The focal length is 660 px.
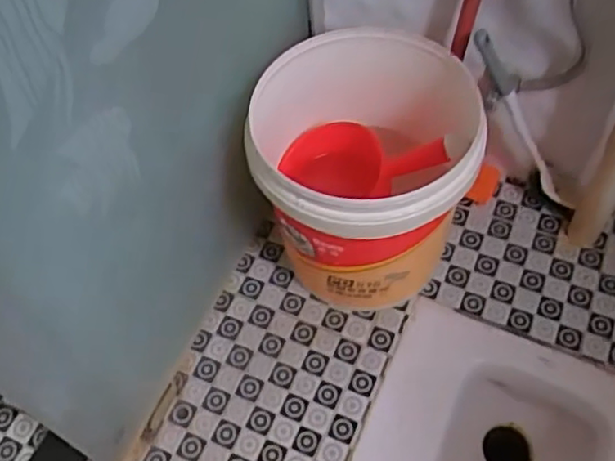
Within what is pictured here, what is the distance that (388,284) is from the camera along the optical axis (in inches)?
37.12

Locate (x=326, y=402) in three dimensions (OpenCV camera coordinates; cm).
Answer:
(2.7, 24.4, 93.0)

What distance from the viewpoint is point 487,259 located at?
1.057 m

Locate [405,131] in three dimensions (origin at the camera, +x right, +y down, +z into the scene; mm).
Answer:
(151, -154, 1015)

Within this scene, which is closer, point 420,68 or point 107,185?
point 107,185

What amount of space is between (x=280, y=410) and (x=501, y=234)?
462mm

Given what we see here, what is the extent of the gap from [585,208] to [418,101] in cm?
32.5

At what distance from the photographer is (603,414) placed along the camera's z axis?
90.5cm

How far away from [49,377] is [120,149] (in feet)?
0.764

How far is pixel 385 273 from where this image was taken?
35.59 inches

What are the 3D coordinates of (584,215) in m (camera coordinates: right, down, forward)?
(0.441, -0.024, 1.045)

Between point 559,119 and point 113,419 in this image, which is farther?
point 559,119

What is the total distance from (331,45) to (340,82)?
0.195 ft

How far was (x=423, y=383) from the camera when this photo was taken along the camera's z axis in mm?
972

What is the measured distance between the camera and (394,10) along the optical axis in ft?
3.393

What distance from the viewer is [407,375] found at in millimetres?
979

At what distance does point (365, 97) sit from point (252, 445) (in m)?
0.522

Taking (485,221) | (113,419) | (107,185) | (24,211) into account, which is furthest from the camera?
(485,221)

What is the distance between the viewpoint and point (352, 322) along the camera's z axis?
100.1 centimetres

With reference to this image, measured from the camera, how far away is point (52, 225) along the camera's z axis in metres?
0.604

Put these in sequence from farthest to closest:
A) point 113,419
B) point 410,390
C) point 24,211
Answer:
point 410,390
point 113,419
point 24,211

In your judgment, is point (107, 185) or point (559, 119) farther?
point (559, 119)

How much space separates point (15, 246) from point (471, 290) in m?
0.690
